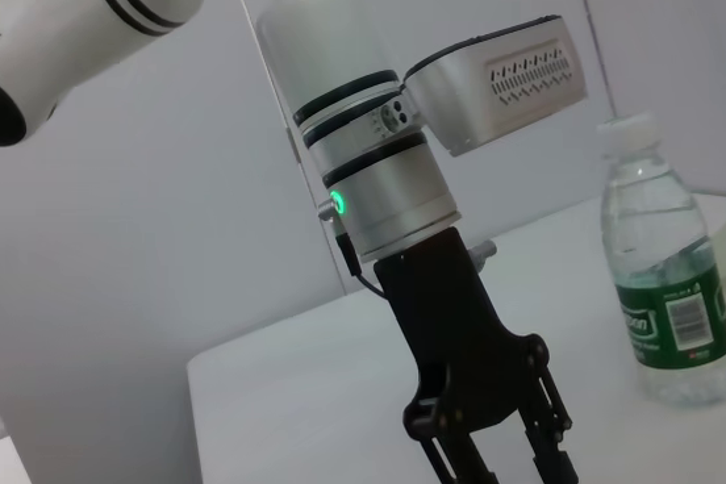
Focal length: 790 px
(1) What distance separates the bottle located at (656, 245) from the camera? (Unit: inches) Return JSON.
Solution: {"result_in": 18.2}
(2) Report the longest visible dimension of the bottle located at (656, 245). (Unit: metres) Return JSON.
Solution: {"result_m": 0.178}
